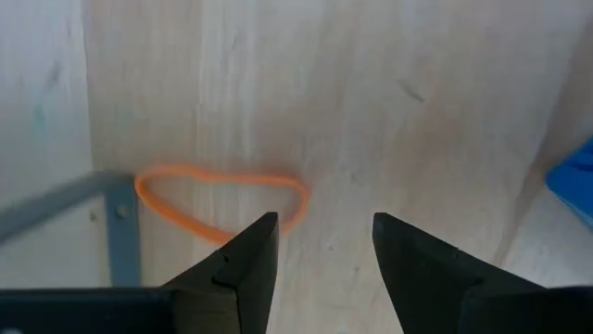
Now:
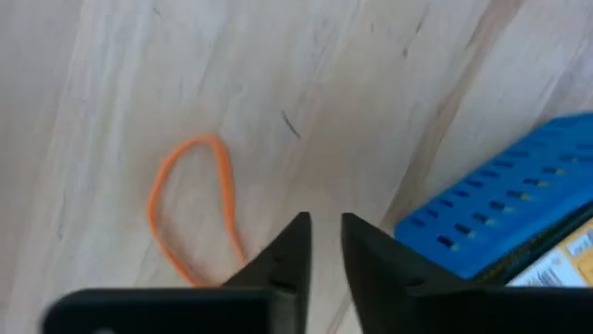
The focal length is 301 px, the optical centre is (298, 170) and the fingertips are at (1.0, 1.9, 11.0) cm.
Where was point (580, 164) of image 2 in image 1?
out of view
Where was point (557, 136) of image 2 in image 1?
out of view
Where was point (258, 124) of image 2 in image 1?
[376, 98]
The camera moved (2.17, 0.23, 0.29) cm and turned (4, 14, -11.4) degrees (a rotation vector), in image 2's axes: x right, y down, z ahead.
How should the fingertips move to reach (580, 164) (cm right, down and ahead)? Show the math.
In image 1: out of view, so can't triangulate
Depth ≈ 9.7 cm
Right of the camera = (x - centre x) · depth / focal length = (580 - 298) · 9.7 / 301 = 9.1 cm
Down from the camera = (y - centre y) · depth / focal length = (164 - 170) · 9.7 / 301 = -0.2 cm
Offset = (right, down, depth) - fingertips = (9.1, -0.2, 9.7) - (1.0, 1.9, 11.0) = (8.1, -2.1, -1.3) cm
Between the fingers? no
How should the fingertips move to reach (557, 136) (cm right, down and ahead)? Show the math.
In image 1: out of view, so can't triangulate
Depth ≈ 11.9 cm
Right of the camera ≈ 10.4 cm
Down from the camera ≈ -1.4 cm
Offset = (right, down, depth) - fingertips = (10.4, -1.4, 11.9) - (1.0, 1.9, 11.0) = (9.4, -3.3, 0.9) cm
Between the fingers? no
